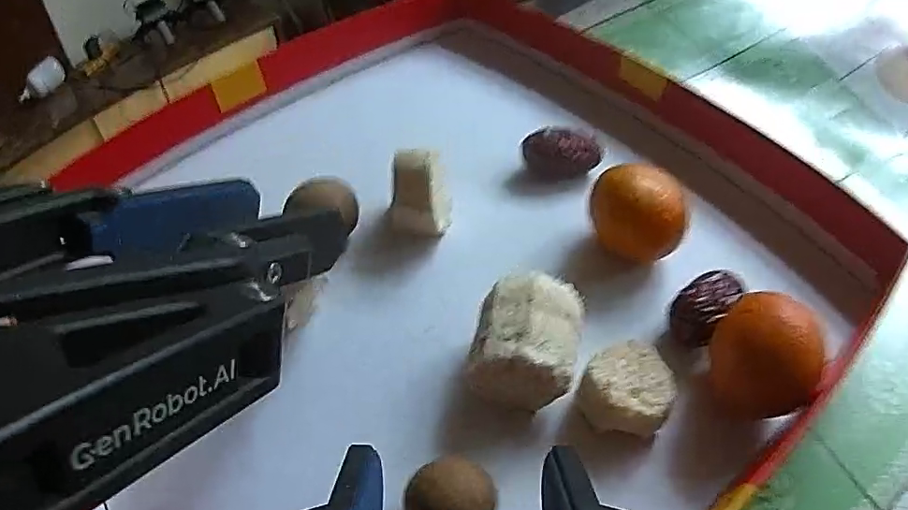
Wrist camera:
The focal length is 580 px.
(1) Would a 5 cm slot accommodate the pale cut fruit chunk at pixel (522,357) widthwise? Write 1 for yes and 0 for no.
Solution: 1
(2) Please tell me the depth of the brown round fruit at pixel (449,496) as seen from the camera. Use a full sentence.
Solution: The distance from the camera to the brown round fruit at pixel (449,496) is 12 cm.
